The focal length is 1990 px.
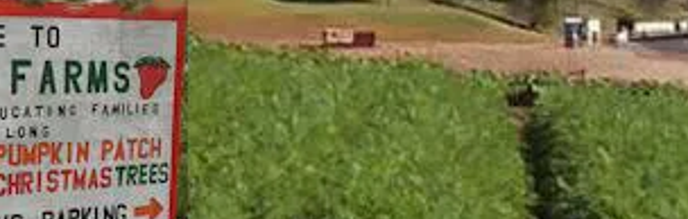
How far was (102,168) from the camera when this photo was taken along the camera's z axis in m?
7.69

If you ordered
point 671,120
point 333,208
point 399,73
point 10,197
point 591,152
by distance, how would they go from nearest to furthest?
point 10,197 → point 333,208 → point 591,152 → point 671,120 → point 399,73

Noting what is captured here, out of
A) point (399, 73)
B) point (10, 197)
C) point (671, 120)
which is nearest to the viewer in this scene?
point (10, 197)

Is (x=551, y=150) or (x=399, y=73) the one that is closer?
(x=551, y=150)

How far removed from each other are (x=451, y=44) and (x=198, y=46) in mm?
44567

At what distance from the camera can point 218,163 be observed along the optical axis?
12.0 meters

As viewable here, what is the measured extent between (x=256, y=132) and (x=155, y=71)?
570cm

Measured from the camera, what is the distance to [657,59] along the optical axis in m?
64.3

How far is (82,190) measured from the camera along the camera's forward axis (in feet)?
25.0

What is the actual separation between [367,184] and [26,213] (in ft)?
12.8

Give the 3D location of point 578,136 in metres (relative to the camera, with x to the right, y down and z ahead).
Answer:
(1.84, 0.21, 15.58)

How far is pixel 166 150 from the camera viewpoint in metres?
7.96

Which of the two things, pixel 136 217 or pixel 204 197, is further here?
pixel 204 197

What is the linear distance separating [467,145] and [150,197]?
7.26 m

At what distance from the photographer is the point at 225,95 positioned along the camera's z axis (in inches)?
623

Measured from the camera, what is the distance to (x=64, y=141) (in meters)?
7.49

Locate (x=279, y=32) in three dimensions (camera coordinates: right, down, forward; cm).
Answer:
(-229, -274, 7113)

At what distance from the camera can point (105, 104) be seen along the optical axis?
7.65 metres

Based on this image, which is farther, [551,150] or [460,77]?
[460,77]

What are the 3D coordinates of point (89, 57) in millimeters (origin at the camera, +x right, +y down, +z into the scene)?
(-952, -195, 7544)

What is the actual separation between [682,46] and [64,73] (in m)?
71.8

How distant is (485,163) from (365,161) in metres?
1.72

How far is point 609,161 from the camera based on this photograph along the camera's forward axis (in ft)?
43.9
